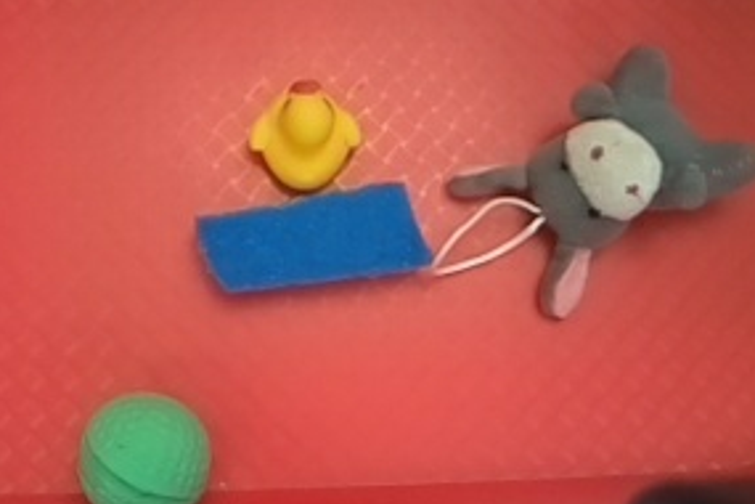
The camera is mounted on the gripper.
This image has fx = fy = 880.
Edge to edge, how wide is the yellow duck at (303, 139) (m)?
0.031 m
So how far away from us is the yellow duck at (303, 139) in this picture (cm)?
28.6 cm
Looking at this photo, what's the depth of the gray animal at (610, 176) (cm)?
26.7 cm
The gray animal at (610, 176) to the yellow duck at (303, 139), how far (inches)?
3.8 in
